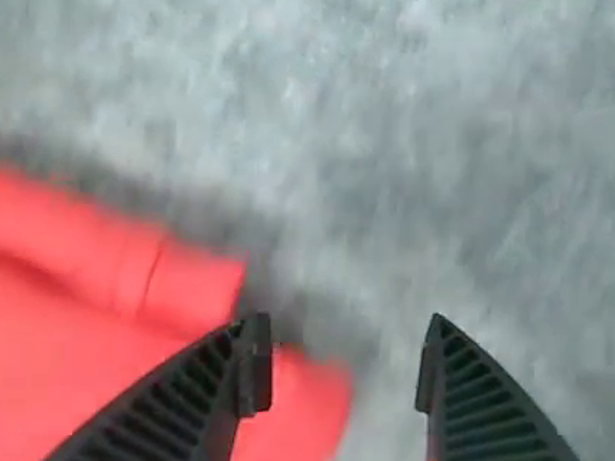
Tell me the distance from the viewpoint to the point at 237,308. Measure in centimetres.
about 16.4 cm
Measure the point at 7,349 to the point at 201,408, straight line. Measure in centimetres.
about 7.8 cm
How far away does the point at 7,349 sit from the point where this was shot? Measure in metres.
about 0.159 m
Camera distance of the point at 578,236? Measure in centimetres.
about 16.5 cm
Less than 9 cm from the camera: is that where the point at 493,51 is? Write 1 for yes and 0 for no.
0
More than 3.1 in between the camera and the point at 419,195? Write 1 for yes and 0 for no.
1
